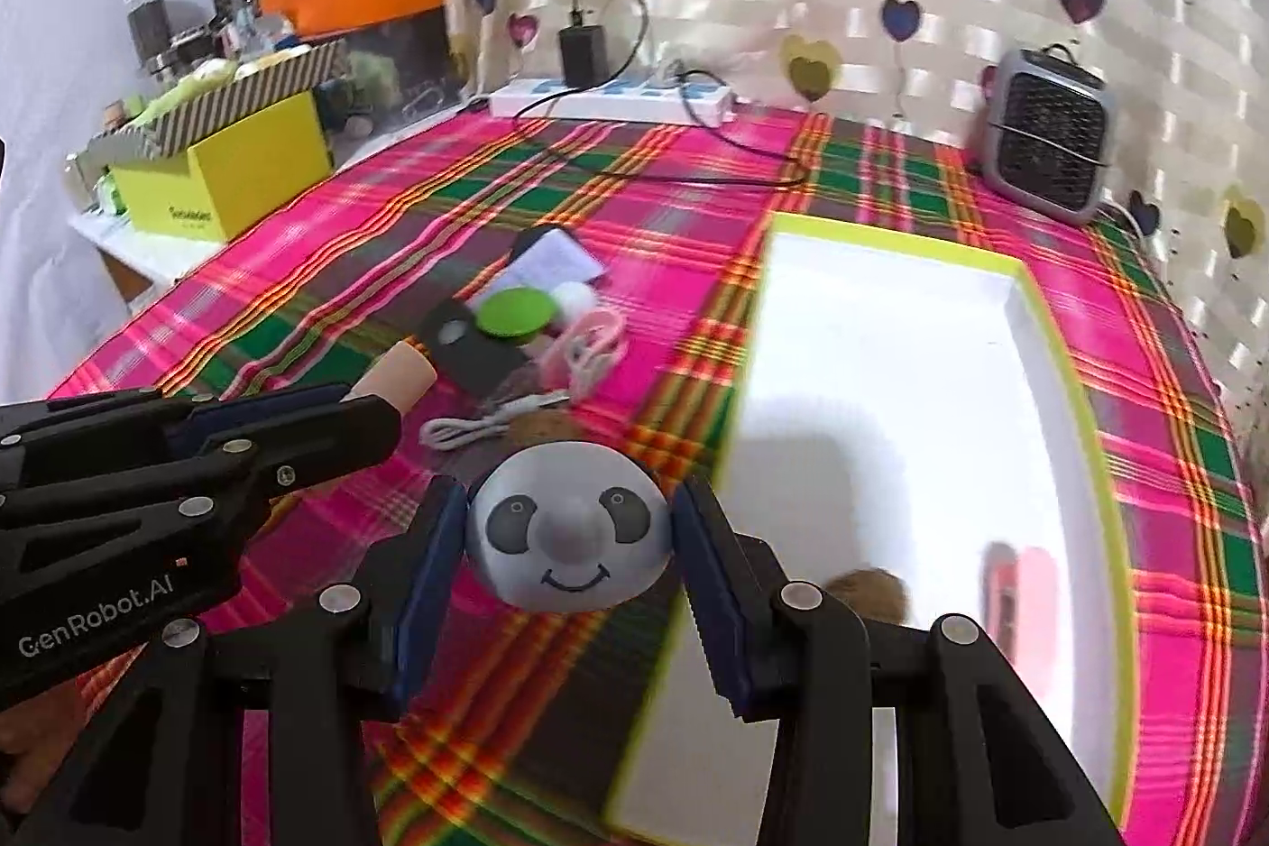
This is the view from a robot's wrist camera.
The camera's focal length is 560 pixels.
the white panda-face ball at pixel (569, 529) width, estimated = 4.2 cm
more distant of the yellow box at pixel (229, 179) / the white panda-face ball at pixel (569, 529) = the yellow box
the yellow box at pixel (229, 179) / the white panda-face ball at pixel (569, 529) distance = 45.8 cm
